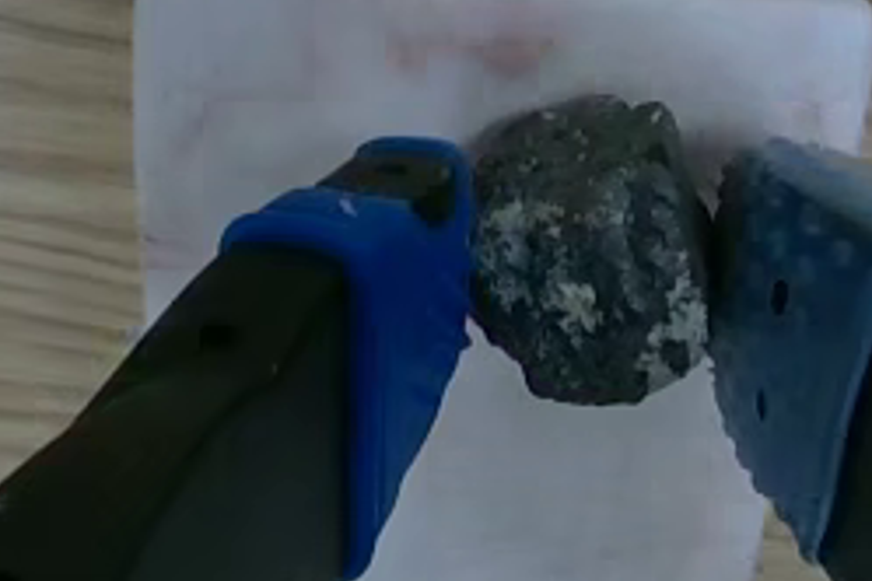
Can the hand, opened 5 cm, get around the dark speckled mineral? Answer yes or no. -> Yes.
Distance from the dark speckled mineral @ x=593, y=239 to the white streak plate @ x=358, y=40? Tell me briefly. -> approx 2.8 cm
